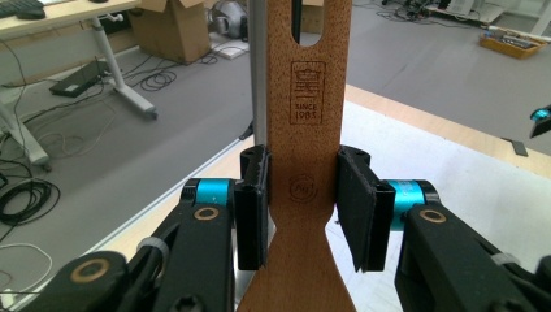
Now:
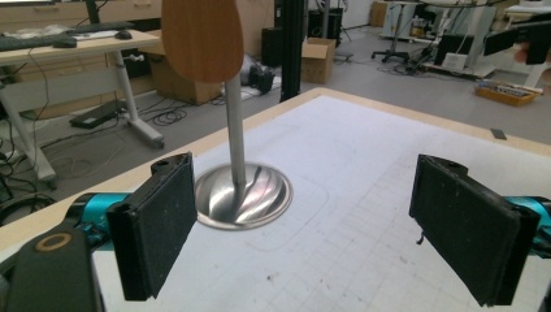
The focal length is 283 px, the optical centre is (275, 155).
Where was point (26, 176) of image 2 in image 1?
[16, 156]
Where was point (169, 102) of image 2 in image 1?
[155, 61]
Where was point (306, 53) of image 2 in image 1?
[305, 2]
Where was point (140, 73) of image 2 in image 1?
[119, 28]
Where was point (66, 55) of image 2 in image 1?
[36, 28]
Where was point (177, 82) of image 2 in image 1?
[162, 39]
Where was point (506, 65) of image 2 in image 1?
[513, 6]
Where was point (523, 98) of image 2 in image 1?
[528, 49]
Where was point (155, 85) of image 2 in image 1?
[137, 40]
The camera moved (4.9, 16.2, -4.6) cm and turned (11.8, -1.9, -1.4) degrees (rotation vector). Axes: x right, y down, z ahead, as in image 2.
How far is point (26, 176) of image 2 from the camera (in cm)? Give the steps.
Match in image 1: (16, 156)
Lens distortion: small
With the camera's turn undone = (16, 156) rotated by (-11.8, 1.9, 1.4) degrees = (27, 208)
Parallax in y = 208 - 176 = 32 px
Pixels from centre = 208 - 155 = 53 px
Depth = (focal length · move down - pixels from centre · move ahead) / parallax = (283 · 16.2 - 53 · (-4.6)) / 32 = (4584.6 - (-243.8)) / 32 = 4828.4 / 32 = 150.9 cm
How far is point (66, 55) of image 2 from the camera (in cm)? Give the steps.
Match in image 1: (36, 28)
Lens distortion: small
With the camera's turn undone = (36, 28) rotated by (-11.8, 1.9, 1.4) degrees = (69, 90)
Parallax in y = 90 - 55 = 35 px
Pixels from centre = 90 - 155 = -65 px
Depth = (focal length · move down - pixels from centre · move ahead) / parallax = (283 · 16.2 - (-65) · (-4.6)) / 35 = (4584.6 - 299) / 35 = 4285.6 / 35 = 122.4 cm
